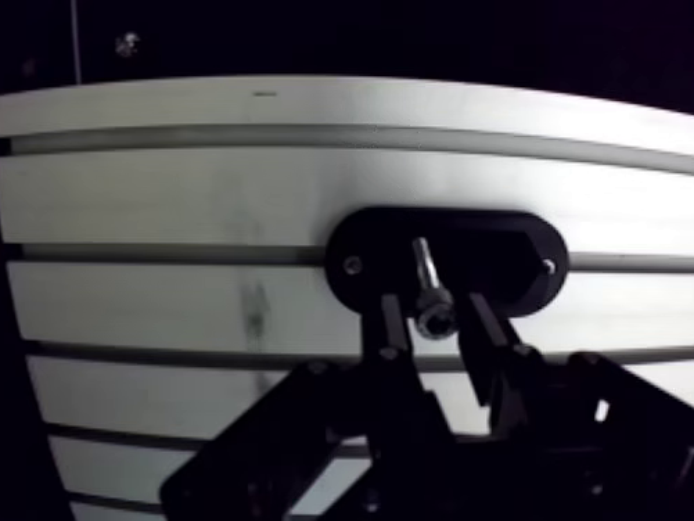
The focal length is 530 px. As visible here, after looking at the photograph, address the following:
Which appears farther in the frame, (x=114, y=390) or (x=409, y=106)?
(x=114, y=390)

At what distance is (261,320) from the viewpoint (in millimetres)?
228

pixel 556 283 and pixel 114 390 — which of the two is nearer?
pixel 556 283

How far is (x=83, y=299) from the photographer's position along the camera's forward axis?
22.3cm

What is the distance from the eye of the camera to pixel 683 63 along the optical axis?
0.660 ft

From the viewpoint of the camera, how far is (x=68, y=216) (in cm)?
21.2

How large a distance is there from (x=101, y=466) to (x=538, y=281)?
240mm

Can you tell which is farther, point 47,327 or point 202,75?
point 47,327

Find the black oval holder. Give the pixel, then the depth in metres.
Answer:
(504,250), 0.212 metres

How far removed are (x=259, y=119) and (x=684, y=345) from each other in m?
0.25

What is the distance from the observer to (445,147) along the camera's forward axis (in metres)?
0.21

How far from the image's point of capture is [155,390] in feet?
0.78

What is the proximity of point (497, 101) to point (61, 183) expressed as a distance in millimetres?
189

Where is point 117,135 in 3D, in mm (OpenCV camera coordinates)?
(-98, -54, 207)

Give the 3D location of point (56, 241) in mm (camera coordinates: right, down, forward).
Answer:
(-131, -9, 214)

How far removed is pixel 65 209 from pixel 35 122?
0.04 metres

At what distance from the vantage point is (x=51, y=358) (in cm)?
23.2

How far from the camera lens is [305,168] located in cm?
21.0
